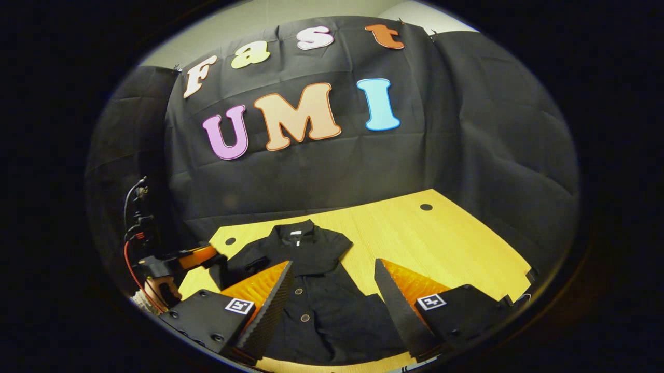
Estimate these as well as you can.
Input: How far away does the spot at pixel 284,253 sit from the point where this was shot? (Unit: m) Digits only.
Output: 0.490
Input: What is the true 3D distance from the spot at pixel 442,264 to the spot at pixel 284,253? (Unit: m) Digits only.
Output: 0.468
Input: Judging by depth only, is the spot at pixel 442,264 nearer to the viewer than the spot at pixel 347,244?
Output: Yep
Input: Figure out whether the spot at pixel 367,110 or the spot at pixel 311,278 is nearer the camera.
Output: spot at pixel 311,278
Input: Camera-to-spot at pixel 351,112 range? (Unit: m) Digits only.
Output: 0.650
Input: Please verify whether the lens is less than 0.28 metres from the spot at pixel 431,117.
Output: Nope
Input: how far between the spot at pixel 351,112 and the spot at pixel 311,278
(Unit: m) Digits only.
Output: 0.731
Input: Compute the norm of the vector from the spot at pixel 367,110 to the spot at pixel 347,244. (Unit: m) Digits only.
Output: 0.635
